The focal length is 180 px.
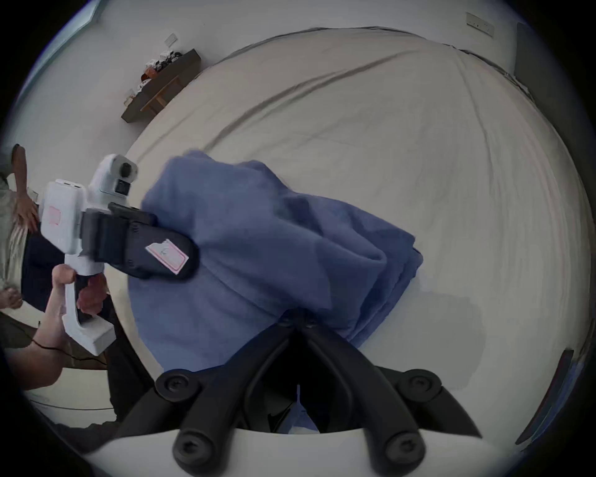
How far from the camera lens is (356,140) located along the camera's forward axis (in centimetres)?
15.5

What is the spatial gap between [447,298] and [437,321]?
17 millimetres

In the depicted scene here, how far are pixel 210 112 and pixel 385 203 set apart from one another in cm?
39.4

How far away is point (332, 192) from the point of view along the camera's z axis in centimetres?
14.3

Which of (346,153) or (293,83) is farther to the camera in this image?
(293,83)

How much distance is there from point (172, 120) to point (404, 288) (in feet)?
2.307

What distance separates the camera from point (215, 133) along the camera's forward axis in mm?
237

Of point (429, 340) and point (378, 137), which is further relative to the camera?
point (378, 137)

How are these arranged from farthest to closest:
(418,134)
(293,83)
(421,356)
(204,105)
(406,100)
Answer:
1. (204,105)
2. (293,83)
3. (406,100)
4. (418,134)
5. (421,356)

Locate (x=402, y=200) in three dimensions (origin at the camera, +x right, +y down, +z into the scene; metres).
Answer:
(0.084, -0.031, 0.124)

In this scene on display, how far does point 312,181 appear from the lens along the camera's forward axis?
15.2 cm

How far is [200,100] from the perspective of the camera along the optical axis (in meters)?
0.372

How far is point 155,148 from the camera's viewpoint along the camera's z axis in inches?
13.55

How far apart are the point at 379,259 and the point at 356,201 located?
0.057m

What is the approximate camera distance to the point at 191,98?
1.442ft

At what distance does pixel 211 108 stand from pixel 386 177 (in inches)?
15.62

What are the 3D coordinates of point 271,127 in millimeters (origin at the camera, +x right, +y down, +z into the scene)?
(-34, -143, 198)

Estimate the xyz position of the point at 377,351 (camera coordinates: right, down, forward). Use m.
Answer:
(0.054, 0.076, 0.096)

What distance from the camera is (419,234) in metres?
0.112

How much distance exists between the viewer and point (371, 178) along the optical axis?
5.41 inches

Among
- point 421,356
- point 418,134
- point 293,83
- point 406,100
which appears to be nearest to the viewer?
point 421,356

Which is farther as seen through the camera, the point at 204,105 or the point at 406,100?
the point at 204,105

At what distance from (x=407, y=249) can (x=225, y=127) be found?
0.297 meters
